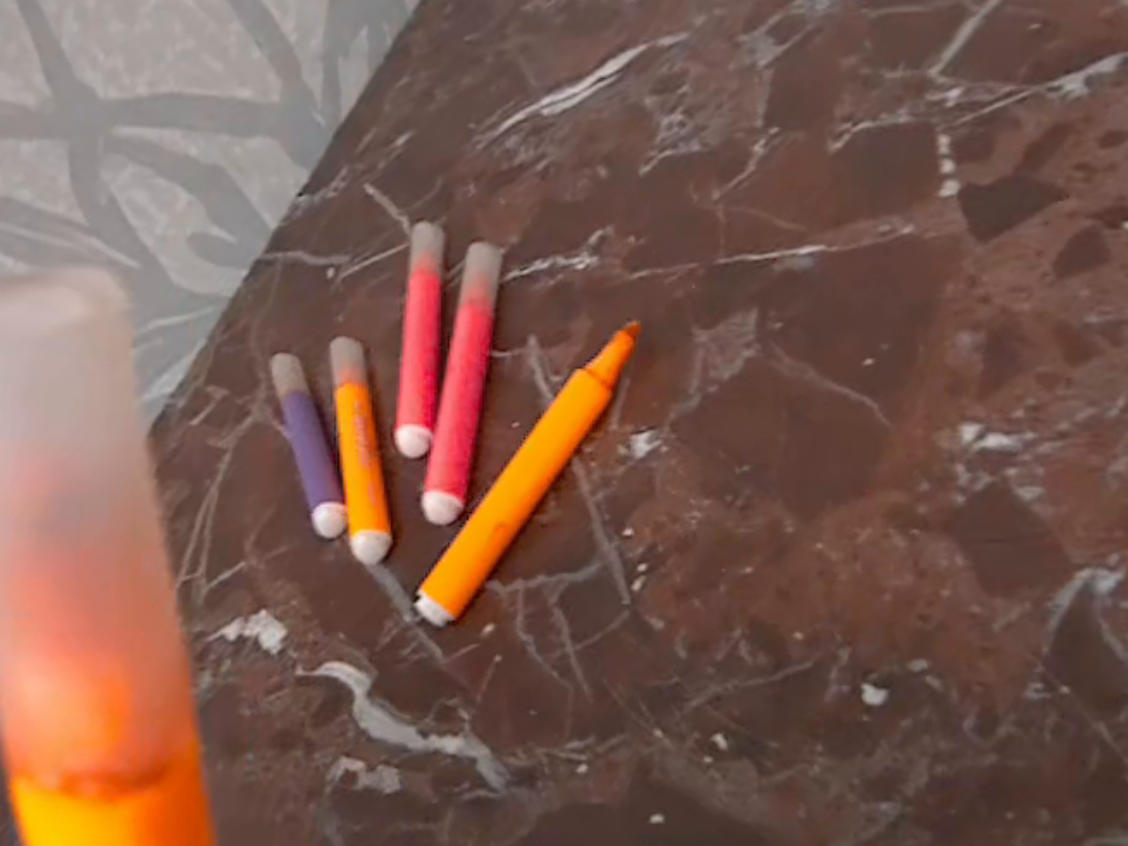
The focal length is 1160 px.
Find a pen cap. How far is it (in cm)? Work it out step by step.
Pixel: (18, 348)
Endpoints: (5, 282), (97, 787)
Span in pixels = sqrt((97 - 5)^2 + (787 - 282)^2) = 513 px
Physical span: about 3.7 cm
Depth = focal length * physical span / span in pixels = 1160 * 3.7 / 513 = 8.4 cm
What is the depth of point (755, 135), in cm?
44.5
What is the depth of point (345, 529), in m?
0.49
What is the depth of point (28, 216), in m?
0.70
